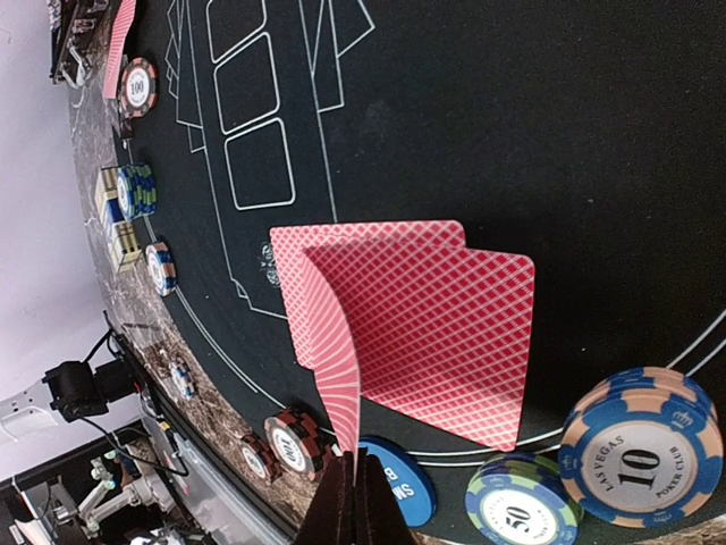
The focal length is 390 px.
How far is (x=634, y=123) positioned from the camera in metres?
0.06

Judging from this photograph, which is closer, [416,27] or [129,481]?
[416,27]

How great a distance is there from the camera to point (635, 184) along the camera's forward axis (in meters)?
0.06

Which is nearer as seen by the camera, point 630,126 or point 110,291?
point 630,126

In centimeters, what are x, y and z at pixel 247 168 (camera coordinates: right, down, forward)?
(-4.5, -4.4, 15.8)

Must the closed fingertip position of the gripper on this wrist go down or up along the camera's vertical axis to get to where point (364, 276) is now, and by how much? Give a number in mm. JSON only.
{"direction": "up", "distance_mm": 51}

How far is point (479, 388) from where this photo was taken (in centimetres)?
10.7

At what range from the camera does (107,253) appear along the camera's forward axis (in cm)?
47.3

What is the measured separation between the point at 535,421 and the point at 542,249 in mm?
50

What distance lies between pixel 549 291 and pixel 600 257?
1.6 centimetres

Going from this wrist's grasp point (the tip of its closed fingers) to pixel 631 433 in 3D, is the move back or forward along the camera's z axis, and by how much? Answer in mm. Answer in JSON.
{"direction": "back", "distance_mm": 32}

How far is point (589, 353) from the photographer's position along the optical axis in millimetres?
81

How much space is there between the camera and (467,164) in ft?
0.30

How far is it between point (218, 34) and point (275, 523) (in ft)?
1.25

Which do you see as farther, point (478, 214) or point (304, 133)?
point (304, 133)

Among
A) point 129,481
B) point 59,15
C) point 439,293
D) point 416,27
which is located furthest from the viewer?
point 129,481

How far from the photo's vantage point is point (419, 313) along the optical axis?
11.4 cm

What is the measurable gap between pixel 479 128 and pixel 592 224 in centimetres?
3.5

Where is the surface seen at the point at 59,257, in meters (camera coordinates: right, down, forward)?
(-0.563, -0.031, 0.601)

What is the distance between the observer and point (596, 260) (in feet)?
0.25

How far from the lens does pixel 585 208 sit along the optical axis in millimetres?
74

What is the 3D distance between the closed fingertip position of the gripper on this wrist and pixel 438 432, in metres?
0.04

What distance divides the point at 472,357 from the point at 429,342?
1.5 centimetres

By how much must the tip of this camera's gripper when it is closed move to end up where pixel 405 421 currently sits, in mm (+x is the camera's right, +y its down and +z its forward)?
(19, 3, 42)

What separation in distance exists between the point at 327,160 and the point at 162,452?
792 millimetres

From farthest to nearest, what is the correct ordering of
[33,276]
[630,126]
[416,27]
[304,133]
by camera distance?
[33,276], [304,133], [416,27], [630,126]

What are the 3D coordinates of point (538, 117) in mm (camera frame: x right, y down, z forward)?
(41, -34, 75)
